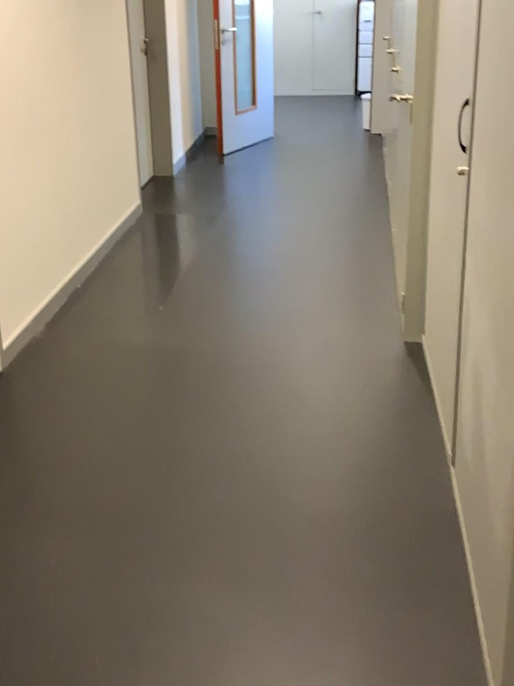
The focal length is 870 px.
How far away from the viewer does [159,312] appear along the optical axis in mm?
4010

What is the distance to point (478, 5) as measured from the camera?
2159mm

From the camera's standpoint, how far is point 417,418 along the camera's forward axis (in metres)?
3.08

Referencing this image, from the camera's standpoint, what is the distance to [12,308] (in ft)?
12.1

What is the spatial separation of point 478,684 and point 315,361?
1678 millimetres

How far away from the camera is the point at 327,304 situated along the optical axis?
4.07 meters

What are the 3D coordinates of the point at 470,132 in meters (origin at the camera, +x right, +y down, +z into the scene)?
(0.56, -0.55, 2.26)

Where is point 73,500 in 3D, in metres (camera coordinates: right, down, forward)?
(-0.55, 0.47, 2.67)

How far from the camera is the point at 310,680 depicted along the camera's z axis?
2.03m

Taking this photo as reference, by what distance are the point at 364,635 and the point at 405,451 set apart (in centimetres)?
84

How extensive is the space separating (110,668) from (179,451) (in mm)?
943

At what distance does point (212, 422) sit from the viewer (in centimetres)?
309

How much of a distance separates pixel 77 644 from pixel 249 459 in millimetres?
902

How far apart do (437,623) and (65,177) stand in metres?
2.90

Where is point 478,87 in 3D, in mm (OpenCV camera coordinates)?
(430, -494, 1655)

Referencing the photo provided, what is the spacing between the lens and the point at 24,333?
12.5ft

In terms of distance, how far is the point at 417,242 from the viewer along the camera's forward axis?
369cm
